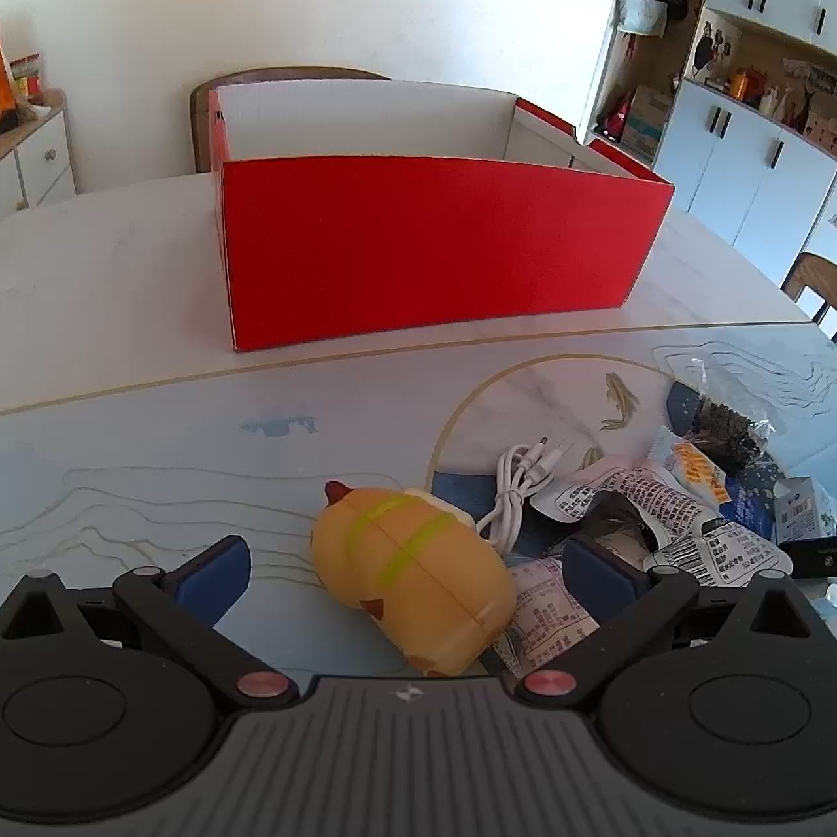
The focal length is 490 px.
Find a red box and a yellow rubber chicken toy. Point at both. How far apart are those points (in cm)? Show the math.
Red box: pixel (331, 244), depth ≈ 22.1 cm
Yellow rubber chicken toy: pixel (388, 554), depth ≈ 14.0 cm
Difference across the image ≈ 12.7 cm
Depth difference = 22.1 - 14.0 = 8.1 cm
Total distance = sqrt(difference across the image^2 + depth difference^2) = sqrt(12.7^2 + 8.1^2) = 15.1 cm
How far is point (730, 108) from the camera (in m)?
1.552
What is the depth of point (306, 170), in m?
0.186
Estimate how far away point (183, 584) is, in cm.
9.5
